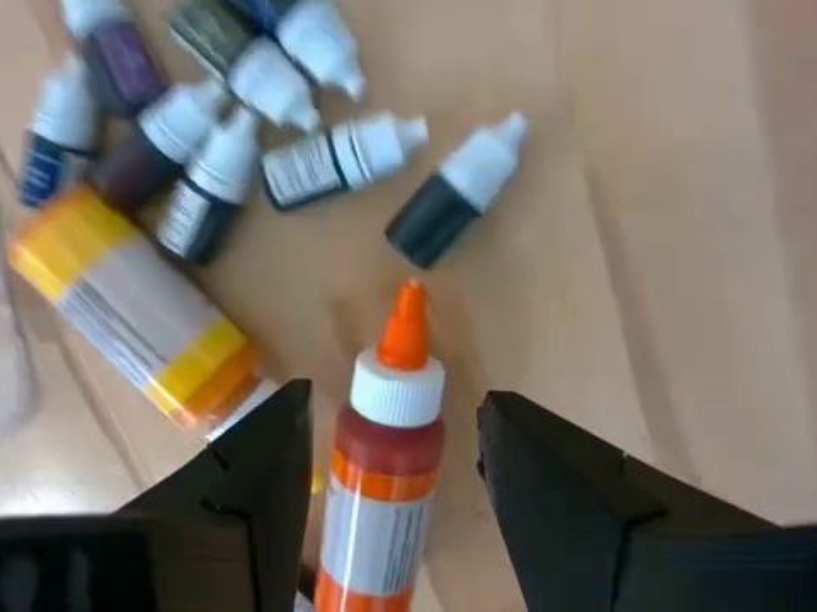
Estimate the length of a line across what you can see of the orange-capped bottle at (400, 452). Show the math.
True size ~ 3.1 cm
Edge pixels: (333, 442), (441, 458)
Size in the image = sqrt((441 - 333)**2 + (458 - 442)**2) = 109 px
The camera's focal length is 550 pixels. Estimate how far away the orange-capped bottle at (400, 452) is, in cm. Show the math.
Depth = focal length * true size / size in the image = 550 * 3.1 / 109 = 15.6 cm
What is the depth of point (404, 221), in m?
0.156
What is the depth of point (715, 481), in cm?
17.9
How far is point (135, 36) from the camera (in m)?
0.154
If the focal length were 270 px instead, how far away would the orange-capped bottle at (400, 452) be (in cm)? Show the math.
Depth = focal length * true size / size in the image = 270 * 3.1 / 109 = 7.7 cm
